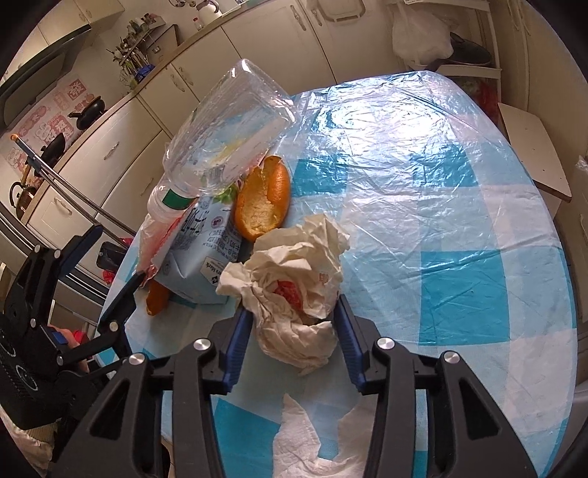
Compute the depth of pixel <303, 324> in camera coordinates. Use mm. 103 mm
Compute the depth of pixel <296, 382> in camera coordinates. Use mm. 108 mm
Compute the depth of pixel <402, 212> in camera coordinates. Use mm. 139 mm
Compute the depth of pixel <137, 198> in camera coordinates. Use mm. 1055 mm
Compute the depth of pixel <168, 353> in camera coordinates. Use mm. 152 mm
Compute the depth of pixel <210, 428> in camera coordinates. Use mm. 42 mm
